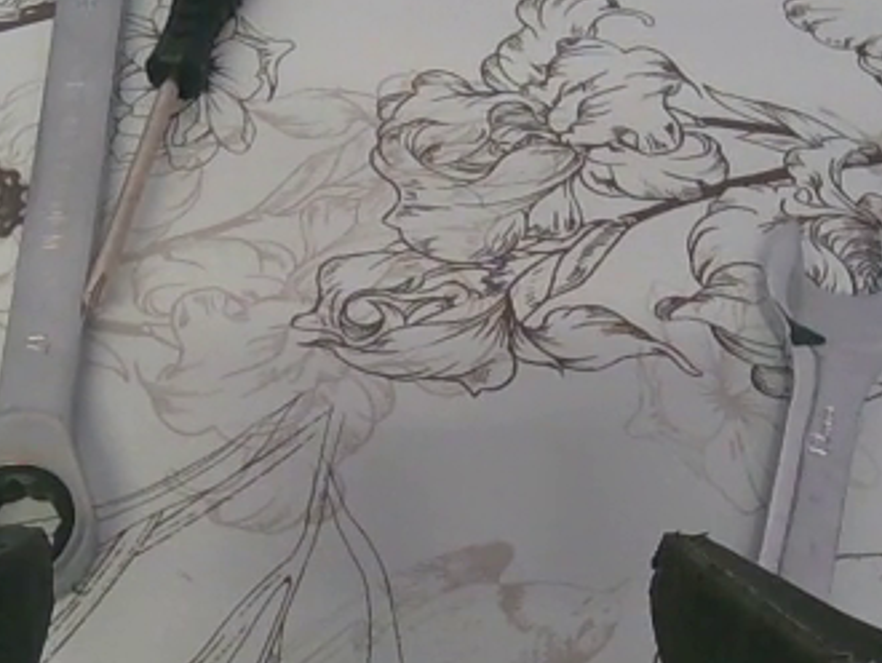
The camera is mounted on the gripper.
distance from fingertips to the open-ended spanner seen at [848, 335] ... 16 cm
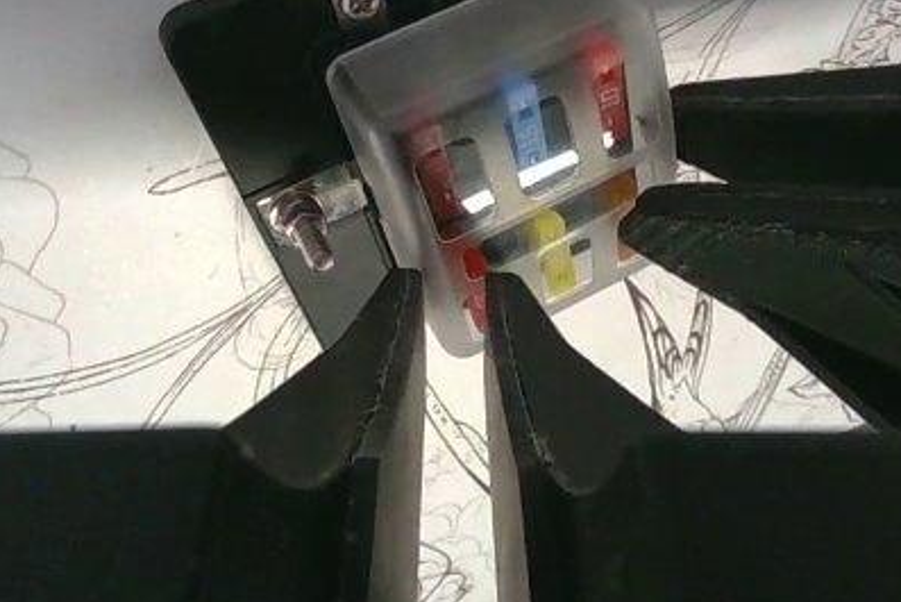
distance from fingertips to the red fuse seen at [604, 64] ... 5 cm
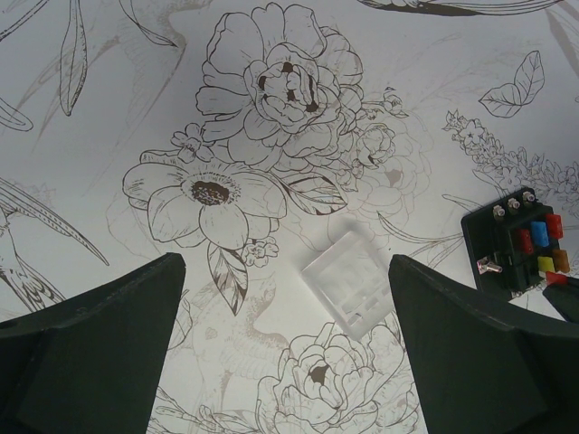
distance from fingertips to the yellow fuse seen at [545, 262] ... 24 cm
